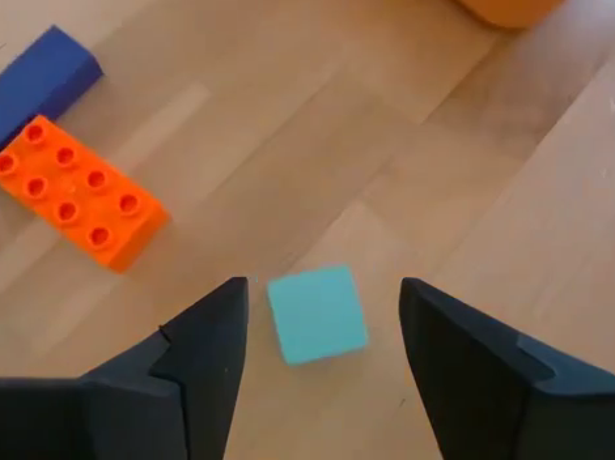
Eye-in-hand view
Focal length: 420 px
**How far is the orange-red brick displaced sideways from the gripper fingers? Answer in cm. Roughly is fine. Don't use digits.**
nine centimetres left

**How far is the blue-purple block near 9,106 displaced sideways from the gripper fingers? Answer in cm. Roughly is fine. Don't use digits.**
thirteen centimetres left

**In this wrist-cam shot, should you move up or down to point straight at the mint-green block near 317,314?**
down

